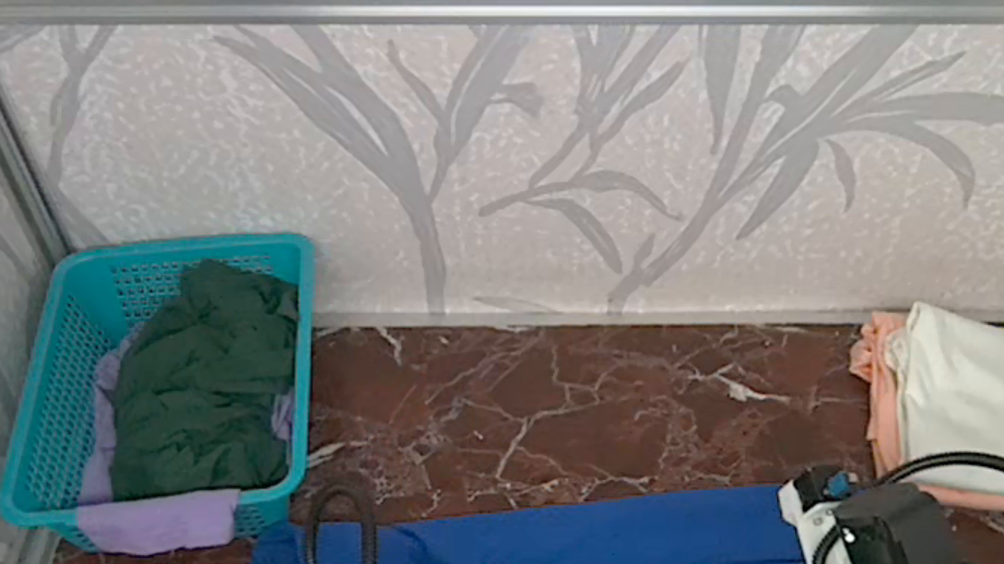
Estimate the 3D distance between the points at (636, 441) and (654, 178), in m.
0.273
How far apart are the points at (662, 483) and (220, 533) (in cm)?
42.2
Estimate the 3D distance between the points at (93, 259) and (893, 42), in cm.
84.5
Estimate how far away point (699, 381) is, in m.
1.194
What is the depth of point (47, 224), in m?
1.139
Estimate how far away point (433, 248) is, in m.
1.218
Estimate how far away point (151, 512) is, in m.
0.971
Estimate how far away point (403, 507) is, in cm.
108.4
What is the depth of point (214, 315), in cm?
114.2
